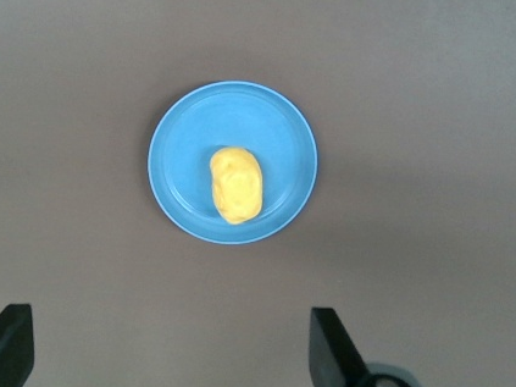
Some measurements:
Q1. Need to move the gripper away from the potato — which way sideways should it go?
A: right
B: left
A1. B: left

Q2. If the gripper's fingertips can go 20 cm, is the plate at (179, 137) close enough to reach in a straight line?
A: Yes
B: No
A2. B: No

